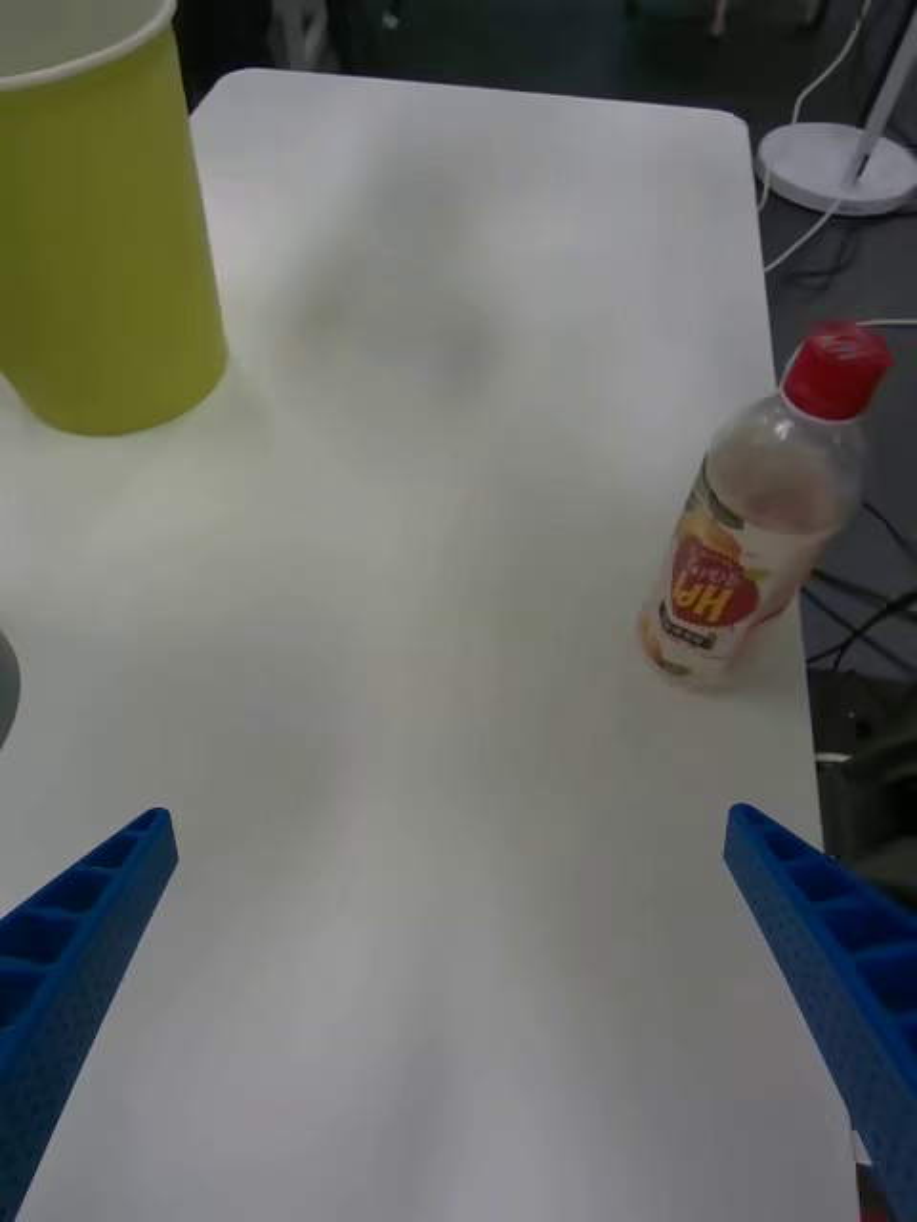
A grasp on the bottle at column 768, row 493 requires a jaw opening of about 6.4 cm.
